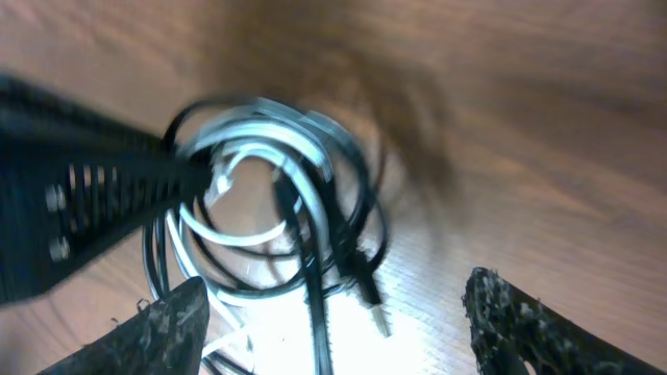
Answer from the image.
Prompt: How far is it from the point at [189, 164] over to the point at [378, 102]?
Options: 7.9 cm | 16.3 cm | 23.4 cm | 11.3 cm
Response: 11.3 cm

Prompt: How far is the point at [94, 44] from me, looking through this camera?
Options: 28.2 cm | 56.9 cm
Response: 28.2 cm

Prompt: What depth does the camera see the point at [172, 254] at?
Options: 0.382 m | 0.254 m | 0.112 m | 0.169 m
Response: 0.254 m

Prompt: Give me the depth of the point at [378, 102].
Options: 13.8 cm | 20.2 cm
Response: 20.2 cm

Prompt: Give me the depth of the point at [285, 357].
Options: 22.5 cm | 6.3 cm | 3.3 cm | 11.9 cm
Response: 22.5 cm

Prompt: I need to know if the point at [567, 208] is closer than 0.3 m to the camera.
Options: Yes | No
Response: Yes

